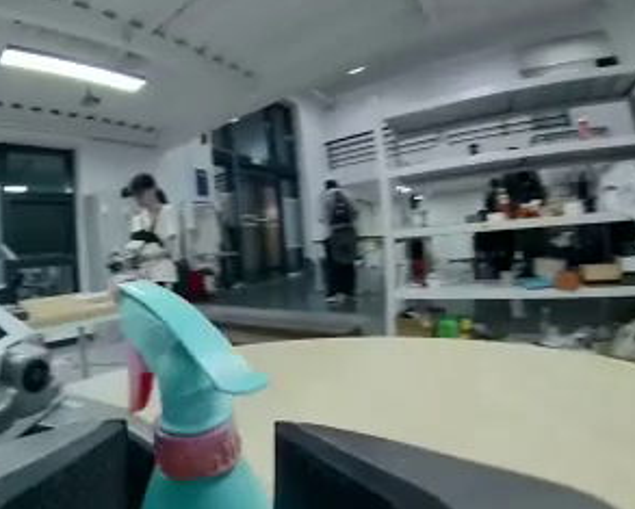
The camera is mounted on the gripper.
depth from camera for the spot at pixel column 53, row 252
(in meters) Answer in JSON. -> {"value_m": 3.160}
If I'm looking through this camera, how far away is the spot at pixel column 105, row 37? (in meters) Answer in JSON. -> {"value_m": 1.798}
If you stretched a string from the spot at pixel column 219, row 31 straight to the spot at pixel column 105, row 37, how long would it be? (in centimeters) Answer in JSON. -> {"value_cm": 96.9}
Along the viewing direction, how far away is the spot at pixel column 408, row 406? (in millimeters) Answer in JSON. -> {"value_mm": 440}
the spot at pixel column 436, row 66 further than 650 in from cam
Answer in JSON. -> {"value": false}
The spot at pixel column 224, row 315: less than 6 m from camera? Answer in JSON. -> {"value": true}
